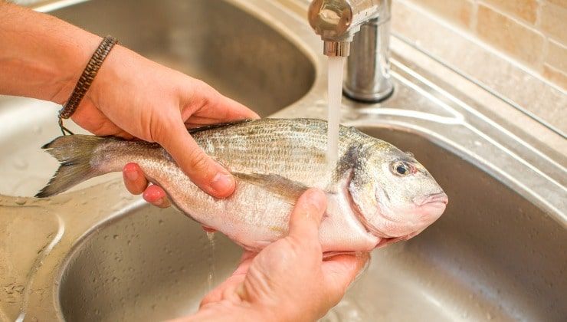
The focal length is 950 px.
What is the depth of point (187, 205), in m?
0.690
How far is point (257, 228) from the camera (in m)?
0.671
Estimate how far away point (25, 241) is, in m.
0.732
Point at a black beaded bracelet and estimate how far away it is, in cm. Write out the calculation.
Location: (86, 80)
Edges: (61, 132), (110, 36)
Apparent size = sqrt((110 - 61)^2 + (132 - 36)^2) = 108 px
True size ≈ 8.1 cm
Distance from the camera = focal length * true size / apparent size = 950 * 8.1 / 108 = 71.2 cm
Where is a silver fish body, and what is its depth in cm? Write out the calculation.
Location: (276, 180)
Edges: (47, 146), (445, 198)
Apparent size = sqrt((445 - 47)^2 + (198 - 146)^2) = 401 px
True size ≈ 28.5 cm
Distance from the camera = focal length * true size / apparent size = 950 * 28.5 / 401 = 67.5 cm
